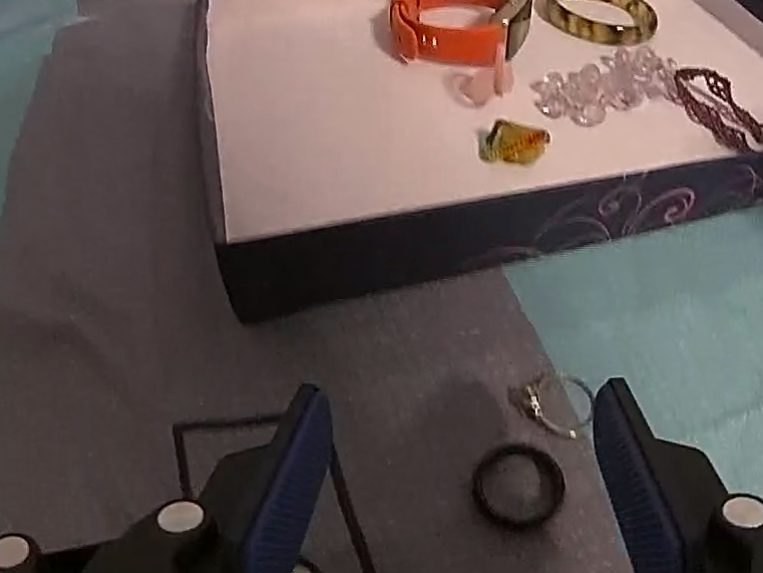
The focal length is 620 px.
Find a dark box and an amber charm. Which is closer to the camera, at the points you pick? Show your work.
Dark box: pixel (555, 234), depth: about 18.6 cm
Amber charm: pixel (511, 141), depth: about 21.6 cm
Compare the depths: 18.6 < 21.6
Closer to the camera: dark box
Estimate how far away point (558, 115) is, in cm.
24.3
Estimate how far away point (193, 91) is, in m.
0.239
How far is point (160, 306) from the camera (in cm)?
16.4
